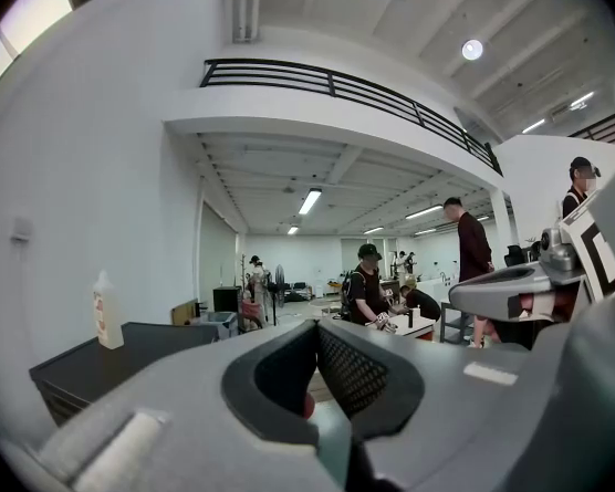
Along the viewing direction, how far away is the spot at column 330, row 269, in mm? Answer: About 5548 mm.
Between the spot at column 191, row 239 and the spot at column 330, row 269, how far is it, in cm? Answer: About 435.1 cm.
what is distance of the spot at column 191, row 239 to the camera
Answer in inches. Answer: About 76.0 in.
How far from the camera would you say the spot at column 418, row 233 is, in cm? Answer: About 461.6 cm.
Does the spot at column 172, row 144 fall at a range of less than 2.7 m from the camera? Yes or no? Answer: Yes.
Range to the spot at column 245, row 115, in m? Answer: About 1.158 m.
